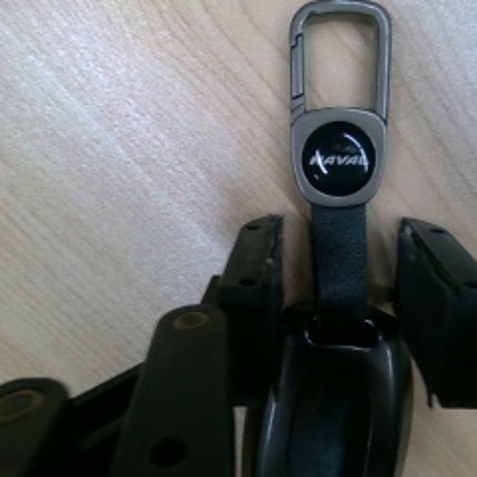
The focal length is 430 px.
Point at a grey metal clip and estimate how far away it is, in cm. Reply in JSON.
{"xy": [338, 60], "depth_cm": 9.4}
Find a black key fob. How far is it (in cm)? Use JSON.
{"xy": [336, 398], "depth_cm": 8.5}
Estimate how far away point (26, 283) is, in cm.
10.9
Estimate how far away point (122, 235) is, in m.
0.106
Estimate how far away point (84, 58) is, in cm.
9.4
